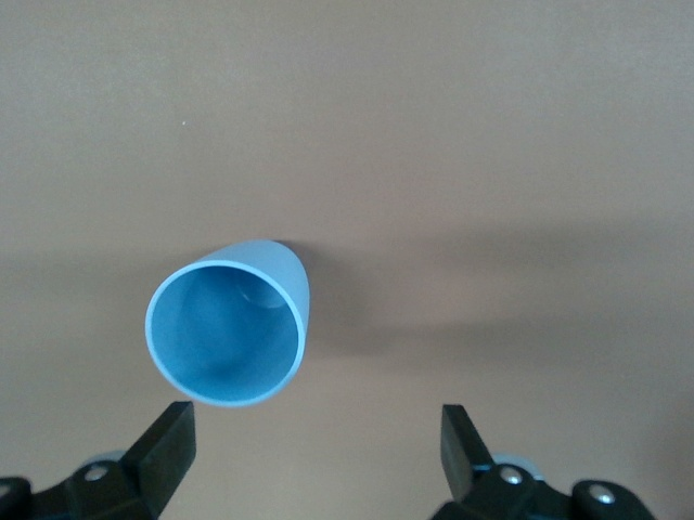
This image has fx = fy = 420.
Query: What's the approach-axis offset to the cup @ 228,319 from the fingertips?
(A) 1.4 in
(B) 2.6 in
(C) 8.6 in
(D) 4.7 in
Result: D
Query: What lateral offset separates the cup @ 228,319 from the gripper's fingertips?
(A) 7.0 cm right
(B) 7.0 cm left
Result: B
